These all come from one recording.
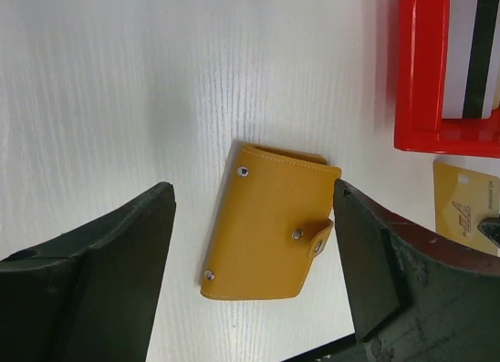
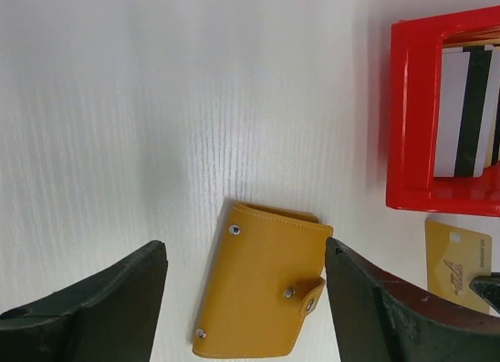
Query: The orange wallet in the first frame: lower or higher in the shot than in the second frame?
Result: higher
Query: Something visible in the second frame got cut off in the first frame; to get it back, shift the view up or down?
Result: up
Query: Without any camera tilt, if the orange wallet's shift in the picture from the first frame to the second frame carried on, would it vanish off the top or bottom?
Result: bottom
